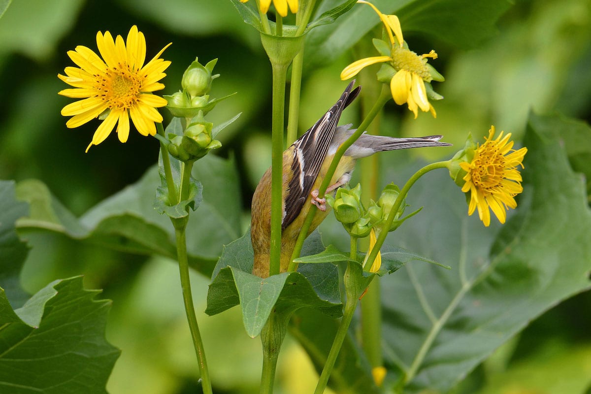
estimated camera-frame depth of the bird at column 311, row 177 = 45.7 centimeters.
